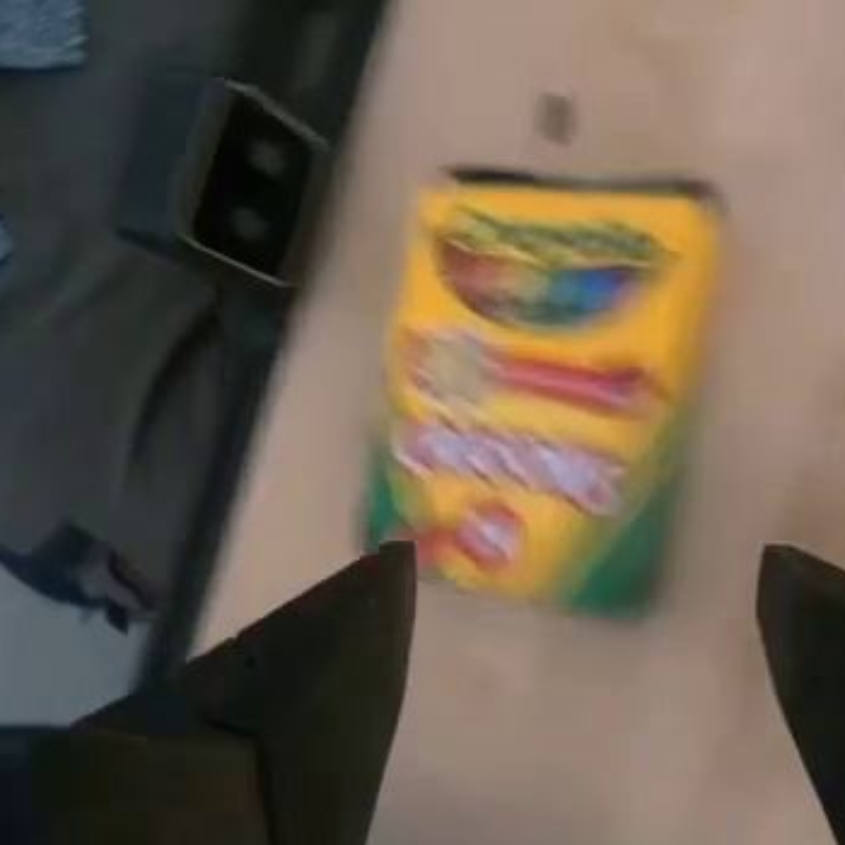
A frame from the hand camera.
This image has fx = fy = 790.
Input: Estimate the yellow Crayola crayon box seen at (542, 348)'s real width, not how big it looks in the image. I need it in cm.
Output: 7.6
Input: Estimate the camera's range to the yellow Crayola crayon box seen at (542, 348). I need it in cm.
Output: 18.3
